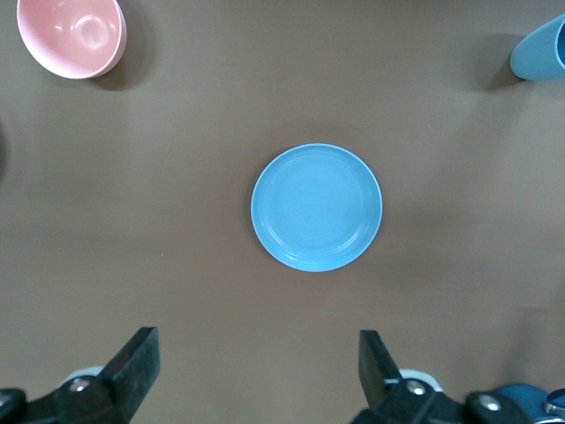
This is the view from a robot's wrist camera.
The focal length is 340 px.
the move, not forward, that aims the claw at the blue plate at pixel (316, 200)? Answer in a sentence.
=> Centering the claw on the blue plate means moving it 2.5 inches to the right and 1.4 inches up.
Looking down the gripper's axis, how far ahead of the tips is the blue plate? Answer in a sentence.
=> Depth-wise, along the approach, the blue plate lies in front of the fingers by 14.9 inches.
